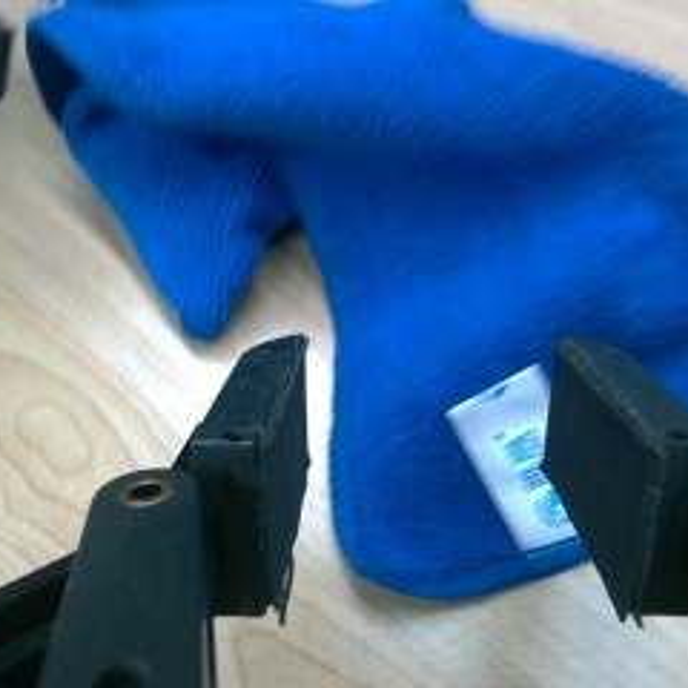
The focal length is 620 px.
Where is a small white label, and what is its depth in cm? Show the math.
Position in the image: (517, 454)
Endpoints: (492, 388), (571, 538)
Size in pixels = √((571 - 492)² + (538 - 388)²) = 170 px
Real size ≈ 3.4 cm
Depth = focal length × real size / size in pixels = 620 × 3.4 / 170 = 12.4 cm
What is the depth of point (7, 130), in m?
0.213
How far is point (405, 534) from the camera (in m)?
0.127
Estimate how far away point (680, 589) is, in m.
0.072
